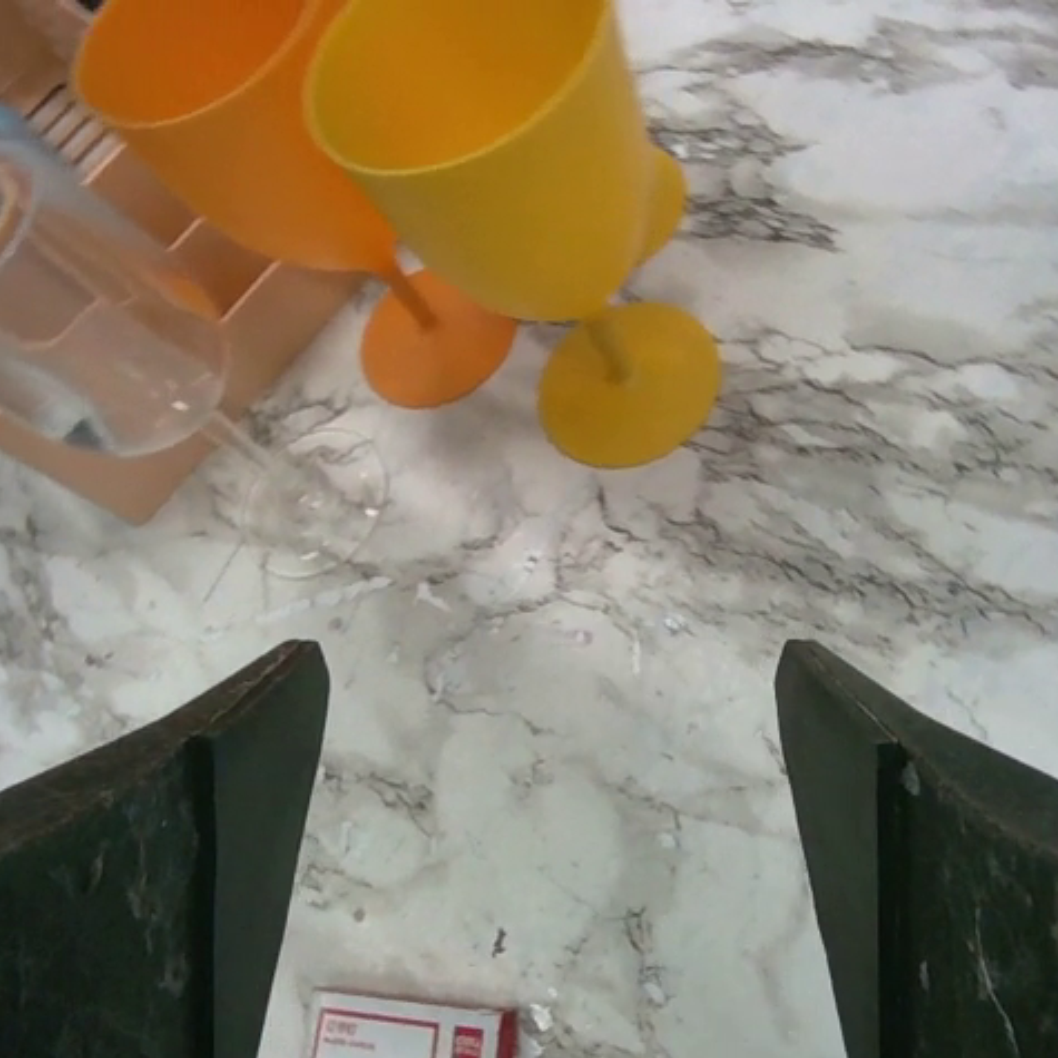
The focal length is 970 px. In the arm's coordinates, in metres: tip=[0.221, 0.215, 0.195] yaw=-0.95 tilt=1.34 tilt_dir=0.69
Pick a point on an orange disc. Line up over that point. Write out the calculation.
Orange disc: at (435, 361)
Spot straight below the gripper: (747, 841)
Gap right in the image ≈ -0.116 m
Gap up in the image ≈ 0.204 m
Image right, in the arm's axes = (cos(yaw), sin(yaw)) = (cos(-0.95), sin(-0.95)) = (0.582, -0.813)
Image up, in the arm's axes = (-sin(yaw), cos(yaw)) = (0.813, 0.582)
Move = gap right × image right + gap up × image up = -0.116 × (0.582, -0.813) + 0.204 × (0.813, 0.582) = (0.098, 0.213) m
Target = tip + move = (0.221, 0.215) + (0.098, 0.213) = (0.319, 0.428) m
Distance to move = √(0.098² + 0.213²) = 0.234 m
Lined up before the move (within 0.02 m)? 0.234 ≥ 0.02, so no
